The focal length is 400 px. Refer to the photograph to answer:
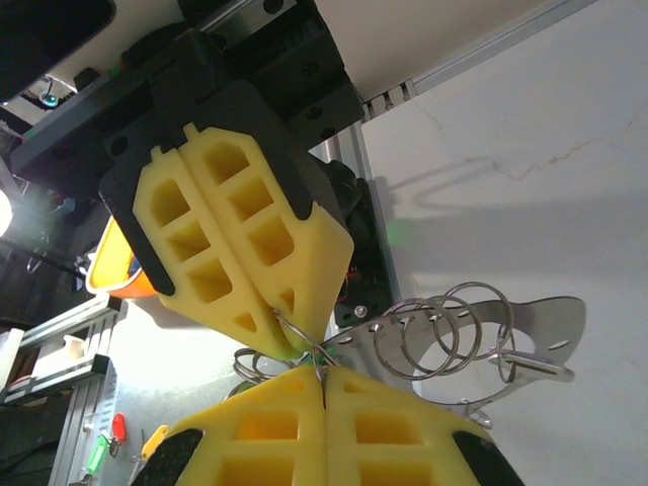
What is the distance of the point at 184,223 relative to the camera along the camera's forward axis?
0.104m

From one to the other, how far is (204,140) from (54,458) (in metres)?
0.740

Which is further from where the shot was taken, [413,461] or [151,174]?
[151,174]

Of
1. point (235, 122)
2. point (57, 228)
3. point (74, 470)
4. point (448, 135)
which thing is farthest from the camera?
point (57, 228)

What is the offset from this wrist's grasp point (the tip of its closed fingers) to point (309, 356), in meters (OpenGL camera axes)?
(-0.005, 0.003, -0.014)

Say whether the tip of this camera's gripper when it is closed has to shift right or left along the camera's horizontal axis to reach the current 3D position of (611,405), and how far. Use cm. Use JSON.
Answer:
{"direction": "right", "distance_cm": 21.6}

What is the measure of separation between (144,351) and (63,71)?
0.573 m

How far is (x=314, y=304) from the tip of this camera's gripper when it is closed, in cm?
2.1

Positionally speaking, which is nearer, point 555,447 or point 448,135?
point 555,447

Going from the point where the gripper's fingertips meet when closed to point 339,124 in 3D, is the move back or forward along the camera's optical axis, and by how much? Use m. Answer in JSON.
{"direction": "forward", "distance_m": 0.061}

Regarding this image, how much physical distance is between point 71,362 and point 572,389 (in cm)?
71.9

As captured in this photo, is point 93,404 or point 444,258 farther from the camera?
point 93,404

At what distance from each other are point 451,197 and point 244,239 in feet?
1.293

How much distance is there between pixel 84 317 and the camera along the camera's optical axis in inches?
28.05

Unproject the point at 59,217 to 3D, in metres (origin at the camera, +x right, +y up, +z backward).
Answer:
(-2.016, 0.198, -3.026)

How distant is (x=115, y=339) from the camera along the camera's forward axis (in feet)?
2.174

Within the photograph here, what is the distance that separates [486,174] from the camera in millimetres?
446

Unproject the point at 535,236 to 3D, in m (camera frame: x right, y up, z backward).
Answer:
(0.208, 0.006, -0.385)

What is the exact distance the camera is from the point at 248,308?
0.102 meters

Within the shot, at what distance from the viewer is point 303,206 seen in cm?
9.9

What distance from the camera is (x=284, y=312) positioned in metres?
0.103

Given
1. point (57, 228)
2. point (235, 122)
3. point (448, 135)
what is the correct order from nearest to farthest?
point (235, 122), point (448, 135), point (57, 228)

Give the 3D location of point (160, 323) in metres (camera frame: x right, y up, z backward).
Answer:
(-0.253, -0.126, -0.620)

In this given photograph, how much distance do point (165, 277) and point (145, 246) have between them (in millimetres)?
10

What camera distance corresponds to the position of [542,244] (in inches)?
14.89

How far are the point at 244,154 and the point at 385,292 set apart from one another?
35.2 centimetres

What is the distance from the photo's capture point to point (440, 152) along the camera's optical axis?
1.621ft
